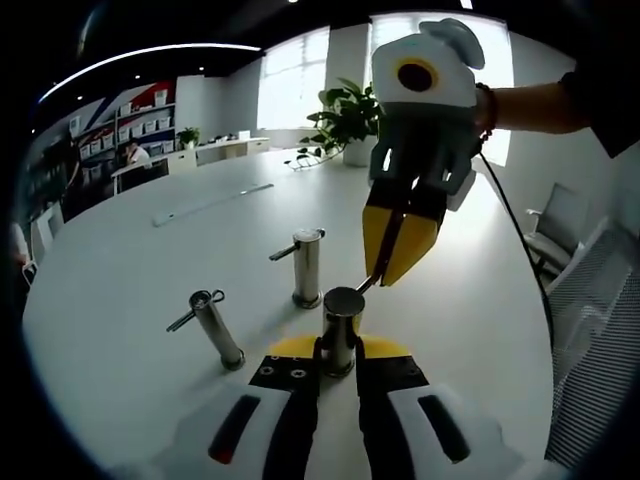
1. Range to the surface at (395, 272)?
12.3 centimetres
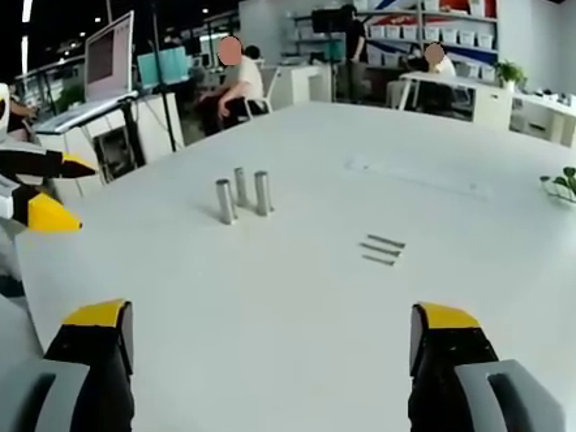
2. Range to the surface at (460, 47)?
360.7 centimetres
